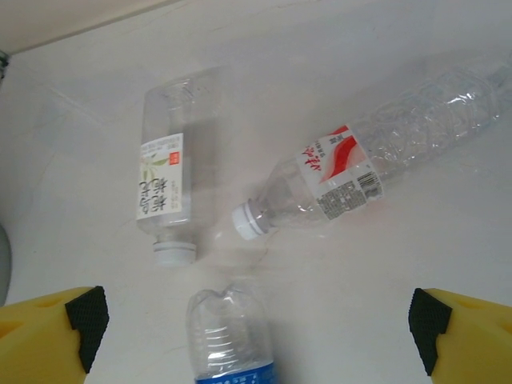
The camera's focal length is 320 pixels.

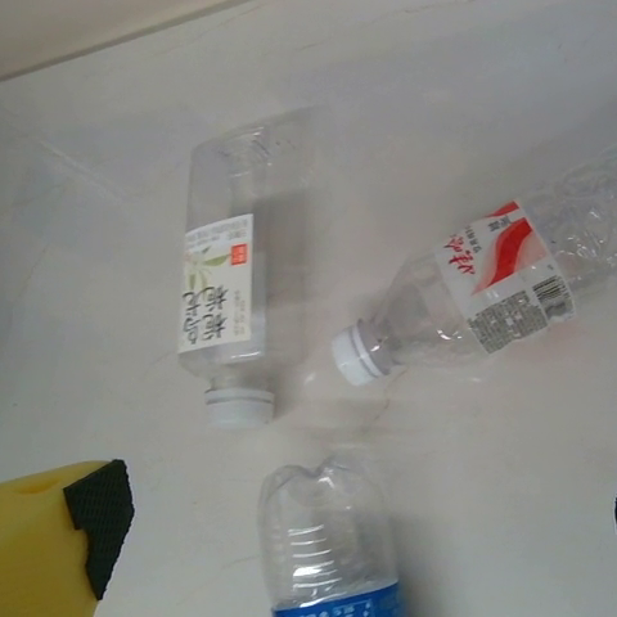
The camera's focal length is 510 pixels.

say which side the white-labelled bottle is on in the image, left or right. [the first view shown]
right

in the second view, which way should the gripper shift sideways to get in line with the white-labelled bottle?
right

